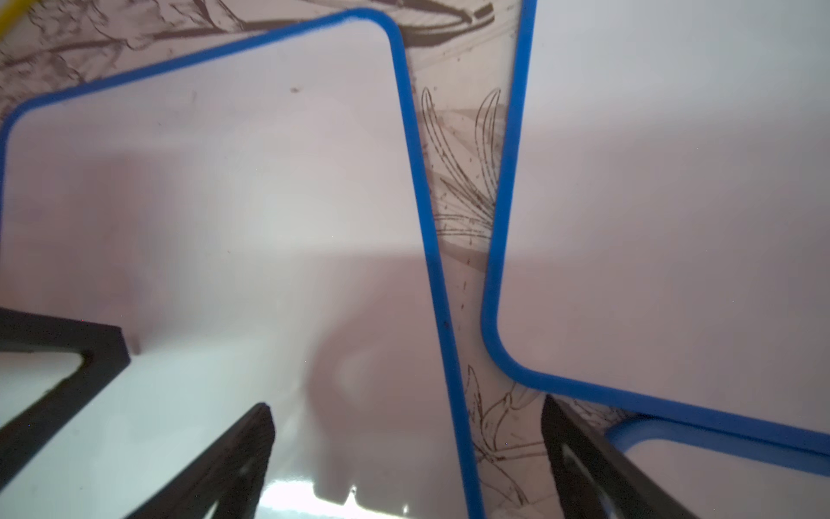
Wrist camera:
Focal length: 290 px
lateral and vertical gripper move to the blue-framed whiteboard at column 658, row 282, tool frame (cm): 9.2 right, 3.1 up
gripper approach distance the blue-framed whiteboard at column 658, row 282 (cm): 3.0
